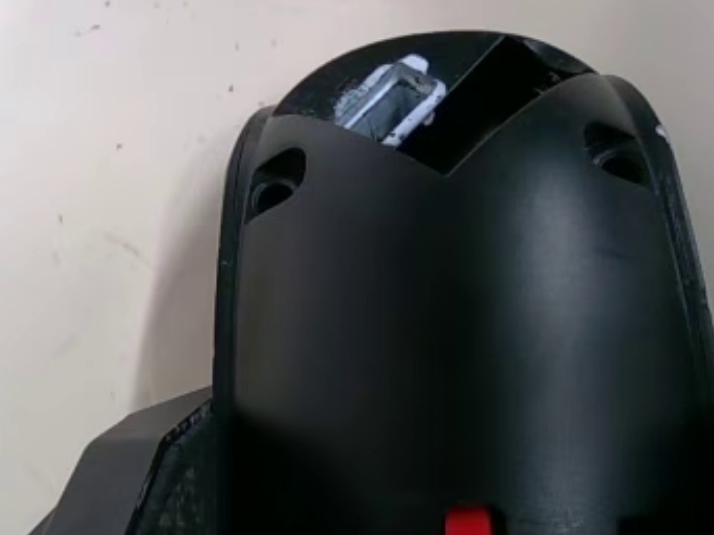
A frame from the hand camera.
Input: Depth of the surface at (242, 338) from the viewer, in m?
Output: 0.094 m
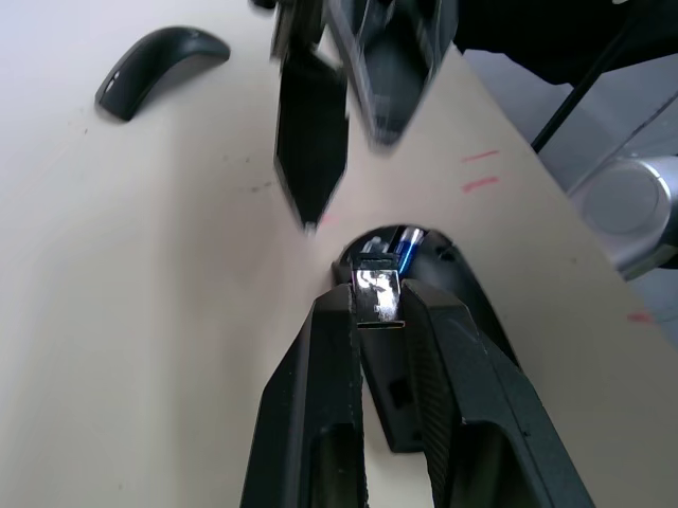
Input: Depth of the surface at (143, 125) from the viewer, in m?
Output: 0.311 m
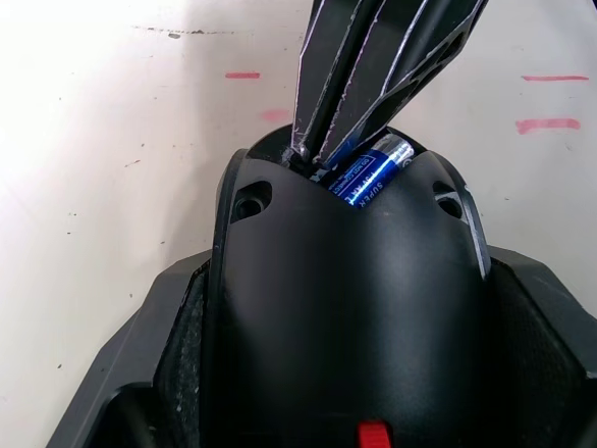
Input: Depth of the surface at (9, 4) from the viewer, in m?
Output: 0.141 m
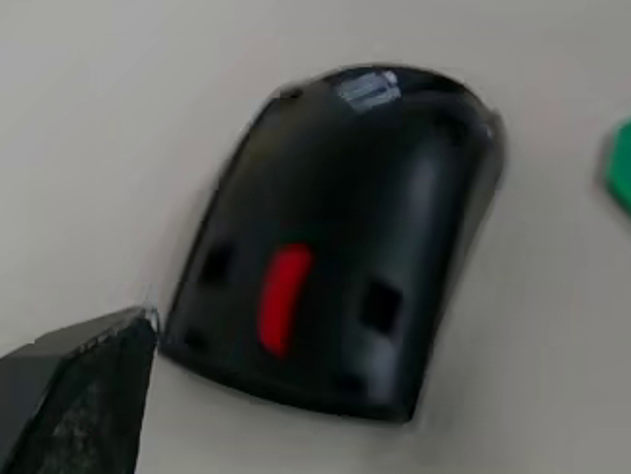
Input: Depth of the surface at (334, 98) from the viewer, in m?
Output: 0.183 m
